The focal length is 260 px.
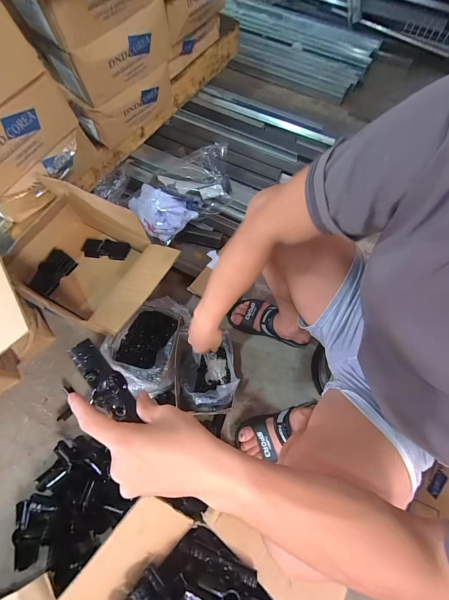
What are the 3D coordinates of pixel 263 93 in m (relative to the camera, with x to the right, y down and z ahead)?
(0.186, -0.989, 1.263)

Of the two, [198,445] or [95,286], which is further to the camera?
[95,286]

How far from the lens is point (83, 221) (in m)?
0.850

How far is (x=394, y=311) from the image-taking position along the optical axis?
335 mm

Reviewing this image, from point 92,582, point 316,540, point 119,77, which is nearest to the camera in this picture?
point 316,540

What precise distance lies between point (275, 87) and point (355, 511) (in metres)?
1.593

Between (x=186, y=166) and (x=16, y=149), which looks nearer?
(x=16, y=149)

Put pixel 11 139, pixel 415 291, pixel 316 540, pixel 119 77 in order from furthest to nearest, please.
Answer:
pixel 119 77
pixel 11 139
pixel 415 291
pixel 316 540

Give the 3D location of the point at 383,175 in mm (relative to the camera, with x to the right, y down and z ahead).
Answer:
(145, -113, 241)

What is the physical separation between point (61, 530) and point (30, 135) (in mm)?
916

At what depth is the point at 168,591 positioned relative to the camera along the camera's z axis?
0.447 metres

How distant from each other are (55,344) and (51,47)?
0.737 m

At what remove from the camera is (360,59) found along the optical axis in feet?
4.364

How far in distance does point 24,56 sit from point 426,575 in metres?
0.948

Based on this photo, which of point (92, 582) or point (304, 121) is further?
point (304, 121)

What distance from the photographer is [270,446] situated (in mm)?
654

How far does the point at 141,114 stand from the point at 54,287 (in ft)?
1.979

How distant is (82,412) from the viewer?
10.34 inches

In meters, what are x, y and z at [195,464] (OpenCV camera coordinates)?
(-0.027, 0.151, 0.242)

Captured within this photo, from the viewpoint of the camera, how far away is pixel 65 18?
0.540m

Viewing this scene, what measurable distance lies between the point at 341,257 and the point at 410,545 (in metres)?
0.383

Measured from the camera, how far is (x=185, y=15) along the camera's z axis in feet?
2.578

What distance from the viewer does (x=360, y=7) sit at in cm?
140.7
